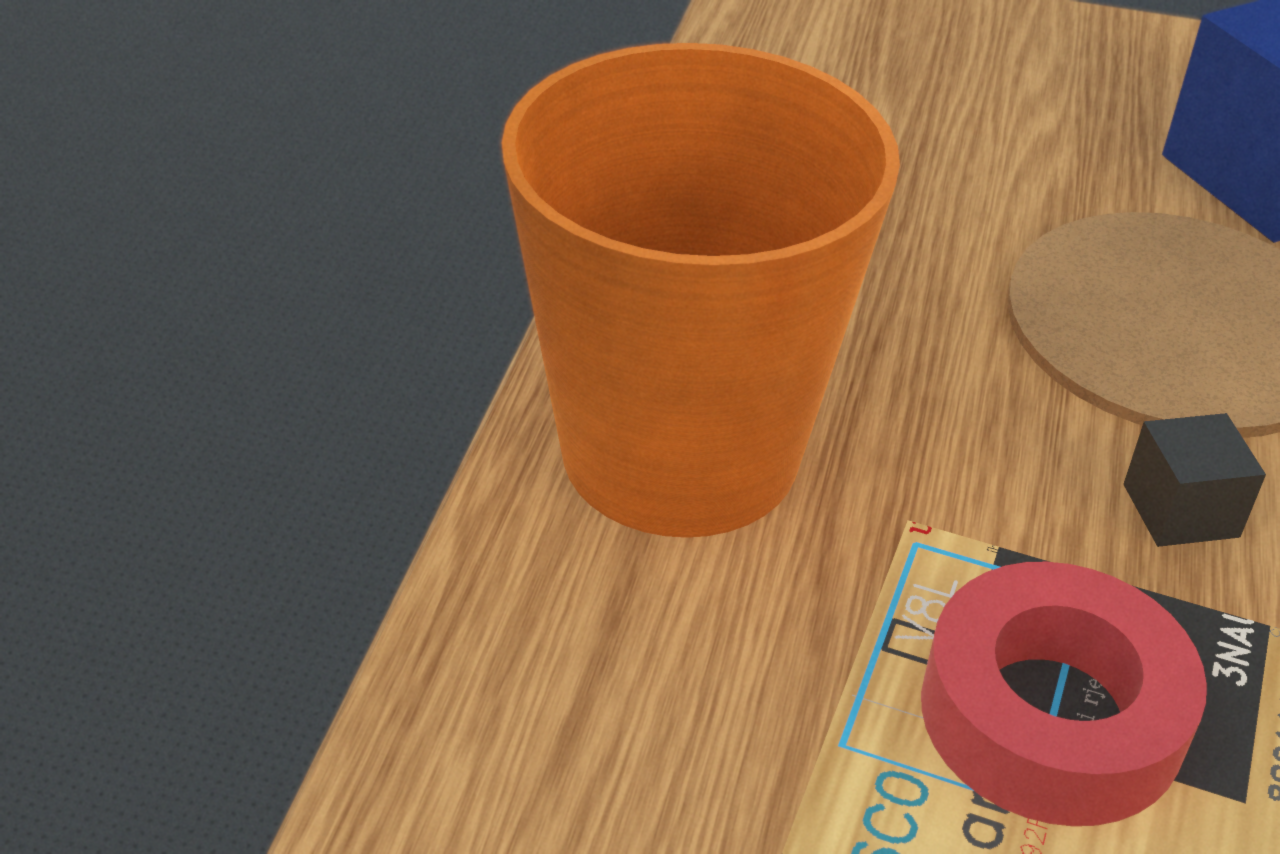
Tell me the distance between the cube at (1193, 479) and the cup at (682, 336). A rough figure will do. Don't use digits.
fourteen centimetres
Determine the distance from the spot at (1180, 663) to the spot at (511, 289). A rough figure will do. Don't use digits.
one hundred sixty-four centimetres
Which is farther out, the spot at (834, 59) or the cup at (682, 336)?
the spot at (834, 59)
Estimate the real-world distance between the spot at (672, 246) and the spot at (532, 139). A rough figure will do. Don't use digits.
six centimetres
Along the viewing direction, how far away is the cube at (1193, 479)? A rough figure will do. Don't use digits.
forty centimetres
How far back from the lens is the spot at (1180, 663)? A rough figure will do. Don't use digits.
thirty-six centimetres
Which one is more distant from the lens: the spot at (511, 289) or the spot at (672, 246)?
the spot at (511, 289)
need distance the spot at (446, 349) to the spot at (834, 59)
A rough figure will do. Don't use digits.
one hundred thirty-three centimetres
